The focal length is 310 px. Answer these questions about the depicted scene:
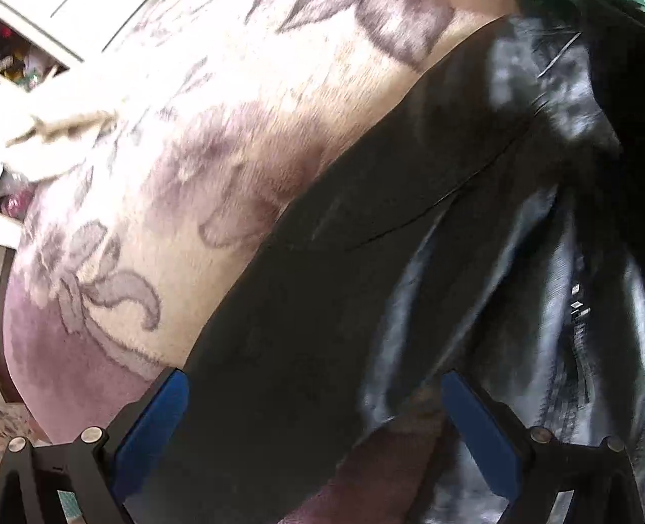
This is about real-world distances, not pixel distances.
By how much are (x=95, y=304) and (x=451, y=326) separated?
312 millimetres

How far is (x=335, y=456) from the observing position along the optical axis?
0.142 metres

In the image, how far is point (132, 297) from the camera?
0.238 m

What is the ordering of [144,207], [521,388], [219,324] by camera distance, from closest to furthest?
[521,388] → [219,324] → [144,207]

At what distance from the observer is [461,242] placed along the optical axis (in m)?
0.147

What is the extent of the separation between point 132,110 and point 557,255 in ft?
1.512

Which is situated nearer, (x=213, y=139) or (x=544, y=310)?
(x=544, y=310)

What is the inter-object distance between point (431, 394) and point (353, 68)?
24.8 cm

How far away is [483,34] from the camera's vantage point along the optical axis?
0.566ft

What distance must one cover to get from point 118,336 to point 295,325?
182 millimetres

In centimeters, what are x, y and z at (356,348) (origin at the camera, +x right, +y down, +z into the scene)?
(1.7, 4.2, 15.1)

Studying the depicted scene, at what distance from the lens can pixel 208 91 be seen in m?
0.280

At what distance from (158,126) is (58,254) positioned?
0.211 m

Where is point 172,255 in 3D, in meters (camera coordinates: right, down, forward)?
(-0.121, -0.006, 0.234)

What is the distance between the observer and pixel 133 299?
237 mm

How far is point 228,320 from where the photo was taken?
0.186 meters

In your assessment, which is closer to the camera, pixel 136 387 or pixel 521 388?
pixel 521 388

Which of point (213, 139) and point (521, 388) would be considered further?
point (213, 139)

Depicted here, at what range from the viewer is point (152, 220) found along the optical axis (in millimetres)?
252

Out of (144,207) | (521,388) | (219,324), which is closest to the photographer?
(521,388)

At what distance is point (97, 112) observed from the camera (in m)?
0.284

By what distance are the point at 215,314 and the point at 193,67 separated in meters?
0.307

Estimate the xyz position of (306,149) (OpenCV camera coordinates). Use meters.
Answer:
(-0.011, -0.082, 0.219)
